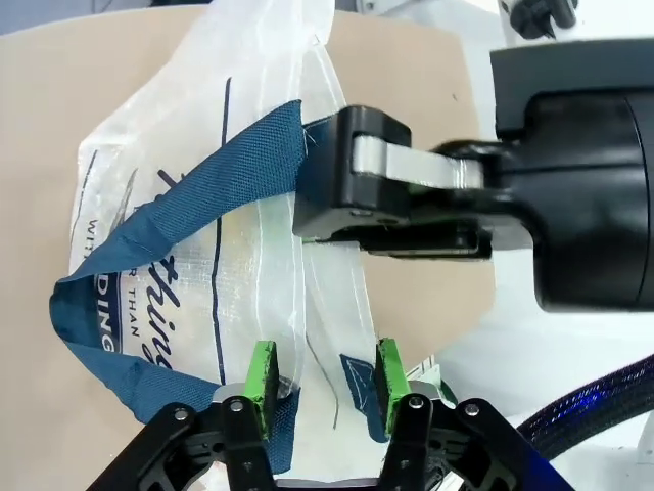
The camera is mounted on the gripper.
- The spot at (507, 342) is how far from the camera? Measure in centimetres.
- approximately 98.8 cm
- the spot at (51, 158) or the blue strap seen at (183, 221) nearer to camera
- the blue strap seen at (183, 221)
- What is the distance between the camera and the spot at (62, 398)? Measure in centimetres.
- approximately 30.3 cm
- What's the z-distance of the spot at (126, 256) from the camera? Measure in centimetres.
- approximately 18.9 cm
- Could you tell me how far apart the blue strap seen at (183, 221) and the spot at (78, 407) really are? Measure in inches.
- approximately 12.3 in
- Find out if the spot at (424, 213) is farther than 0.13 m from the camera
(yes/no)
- no
